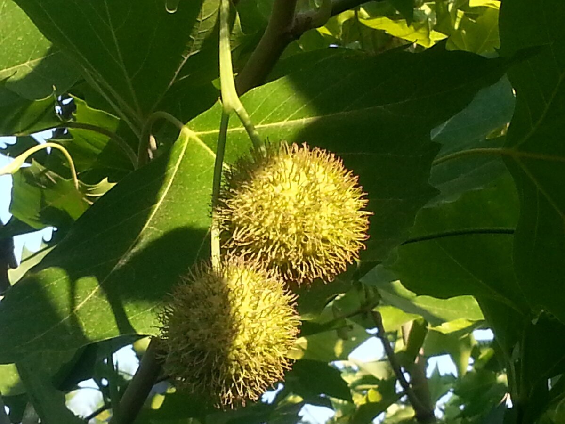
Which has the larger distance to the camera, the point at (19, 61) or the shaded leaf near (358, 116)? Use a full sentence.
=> As for the point at (19, 61) and the shaded leaf near (358, 116), the farther away is the point at (19, 61).
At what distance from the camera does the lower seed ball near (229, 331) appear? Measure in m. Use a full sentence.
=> The range from the camera to the lower seed ball near (229, 331) is 0.216 meters.
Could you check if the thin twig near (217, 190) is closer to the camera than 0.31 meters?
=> yes
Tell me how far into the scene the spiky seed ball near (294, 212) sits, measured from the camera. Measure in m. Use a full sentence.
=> Looking through the camera, the spiky seed ball near (294, 212) is about 0.219 meters away.
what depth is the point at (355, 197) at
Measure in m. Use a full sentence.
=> The camera's distance to the point at (355, 197) comes out to 0.227 meters.
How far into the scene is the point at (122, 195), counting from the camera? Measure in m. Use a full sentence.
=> Seen from the camera, the point at (122, 195) lies at a depth of 0.247 meters.
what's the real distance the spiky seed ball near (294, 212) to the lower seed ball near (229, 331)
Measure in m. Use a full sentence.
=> In the real scene, the spiky seed ball near (294, 212) and the lower seed ball near (229, 331) are separated by 0.028 meters, point to point.
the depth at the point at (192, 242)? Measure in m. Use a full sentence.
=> The z-distance from the camera to the point at (192, 242) is 0.247 meters.
